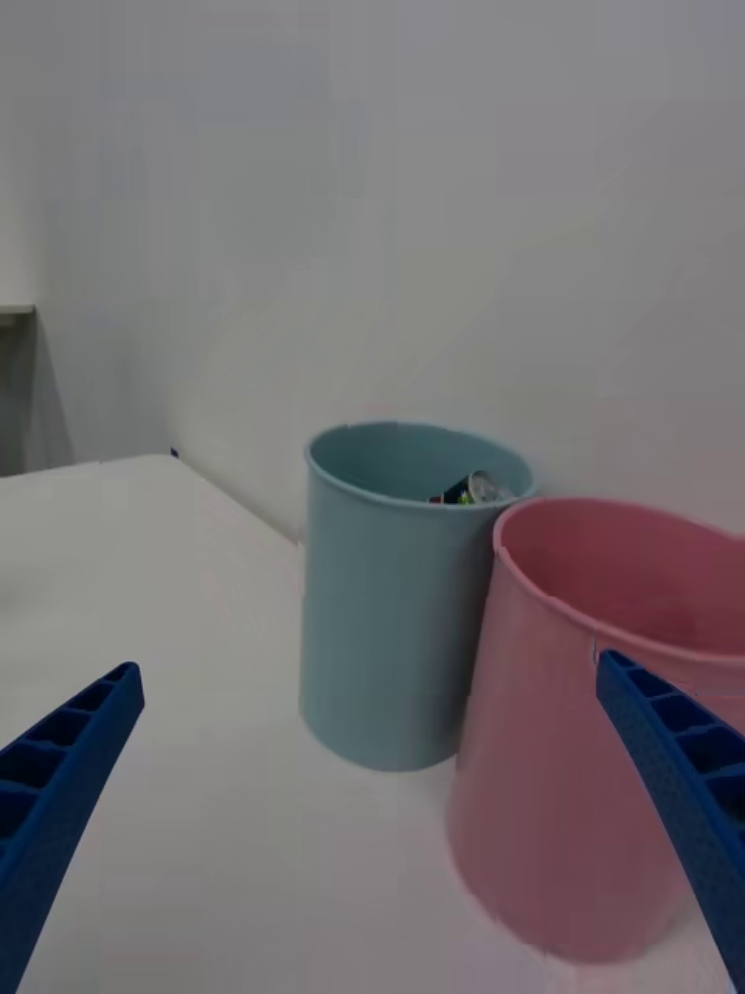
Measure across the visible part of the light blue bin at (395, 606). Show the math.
True size: about 26.6 cm
Opposite edges: (412, 767), (420, 424)
Apparent size = sqrt((420 - 412)^2 + (767 - 424)^2) = 343 px
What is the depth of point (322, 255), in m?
0.62
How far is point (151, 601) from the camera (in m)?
0.60
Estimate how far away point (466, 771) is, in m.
0.38
